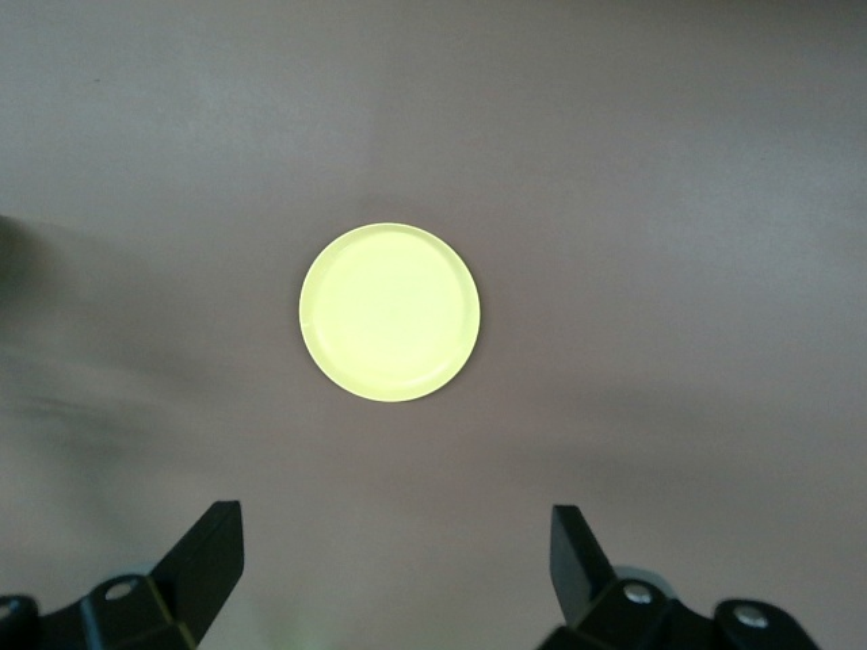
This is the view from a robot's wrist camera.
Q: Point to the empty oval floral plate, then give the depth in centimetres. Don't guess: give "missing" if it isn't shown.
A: missing
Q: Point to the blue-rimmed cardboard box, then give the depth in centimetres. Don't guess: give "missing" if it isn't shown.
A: missing
